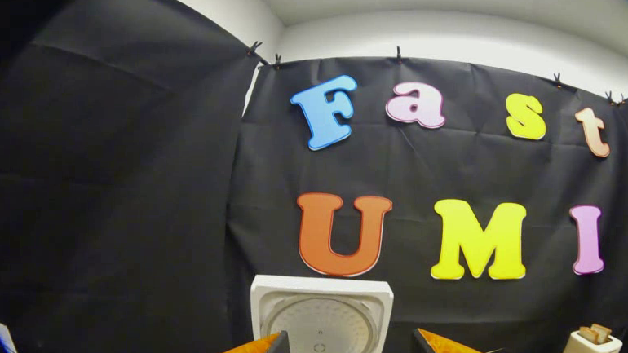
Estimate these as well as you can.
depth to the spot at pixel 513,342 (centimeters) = 50.2
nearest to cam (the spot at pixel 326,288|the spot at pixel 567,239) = spot at pixel 326,288
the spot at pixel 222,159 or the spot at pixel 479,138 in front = spot at pixel 479,138
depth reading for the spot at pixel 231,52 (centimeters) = 101.5
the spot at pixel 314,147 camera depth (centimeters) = 102.4
